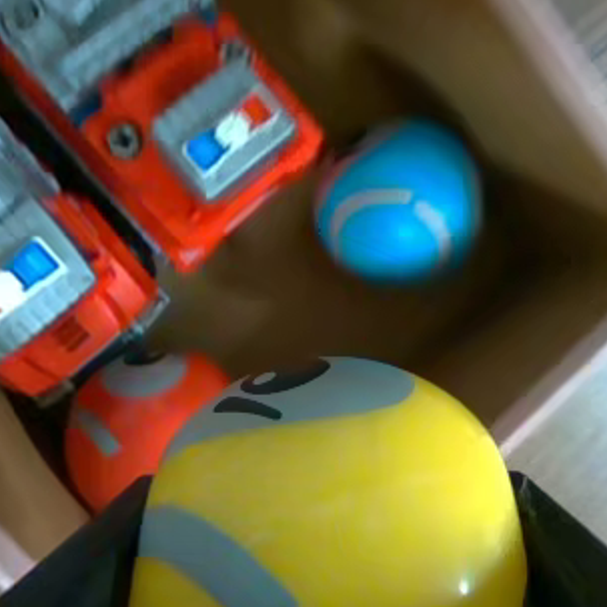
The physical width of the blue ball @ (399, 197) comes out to 0.056 m.
